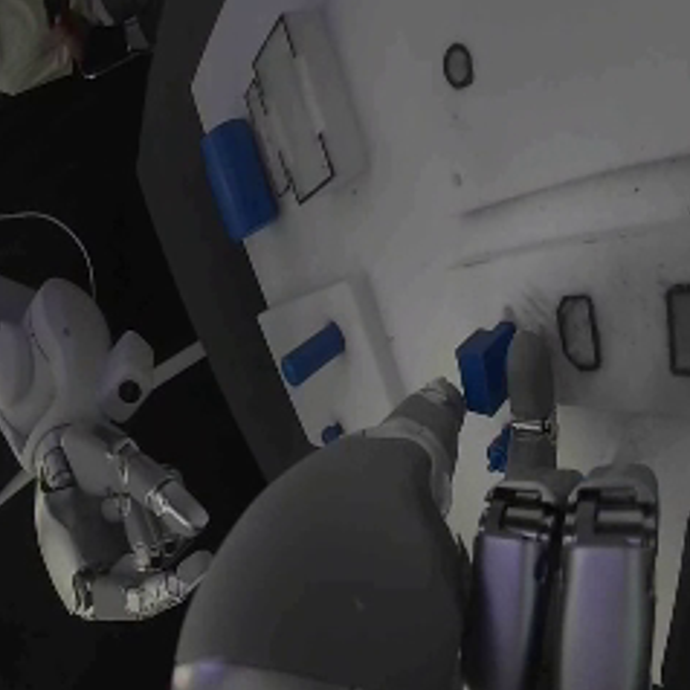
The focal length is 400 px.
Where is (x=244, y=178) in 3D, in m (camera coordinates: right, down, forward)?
(-0.067, -0.086, 0.253)

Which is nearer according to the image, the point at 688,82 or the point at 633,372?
the point at 688,82

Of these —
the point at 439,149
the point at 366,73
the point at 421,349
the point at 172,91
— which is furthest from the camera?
the point at 172,91

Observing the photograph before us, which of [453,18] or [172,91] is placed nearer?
[453,18]

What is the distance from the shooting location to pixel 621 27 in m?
0.075

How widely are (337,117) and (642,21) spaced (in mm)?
130

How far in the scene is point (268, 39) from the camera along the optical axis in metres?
0.177

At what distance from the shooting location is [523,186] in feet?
0.386

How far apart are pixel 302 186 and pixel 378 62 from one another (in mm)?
63

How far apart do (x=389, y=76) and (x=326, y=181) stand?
0.047m

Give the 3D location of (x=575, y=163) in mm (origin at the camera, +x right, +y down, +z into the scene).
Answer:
(64, -46, 100)

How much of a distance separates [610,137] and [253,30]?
0.700 feet

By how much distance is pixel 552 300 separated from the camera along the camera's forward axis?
12.3 centimetres

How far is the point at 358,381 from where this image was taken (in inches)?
9.83

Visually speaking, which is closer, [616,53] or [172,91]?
[616,53]

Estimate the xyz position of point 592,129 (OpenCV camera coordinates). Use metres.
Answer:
(0.065, -0.052, 0.092)

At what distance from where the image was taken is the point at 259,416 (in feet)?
1.848

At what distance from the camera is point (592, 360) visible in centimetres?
11.8

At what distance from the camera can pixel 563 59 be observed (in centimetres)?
9.1

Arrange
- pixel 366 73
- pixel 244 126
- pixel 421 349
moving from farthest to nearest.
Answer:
1. pixel 244 126
2. pixel 421 349
3. pixel 366 73

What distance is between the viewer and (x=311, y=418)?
0.339 metres

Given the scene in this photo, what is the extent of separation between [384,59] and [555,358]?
11.9 centimetres

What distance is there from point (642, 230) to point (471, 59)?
7.0 cm
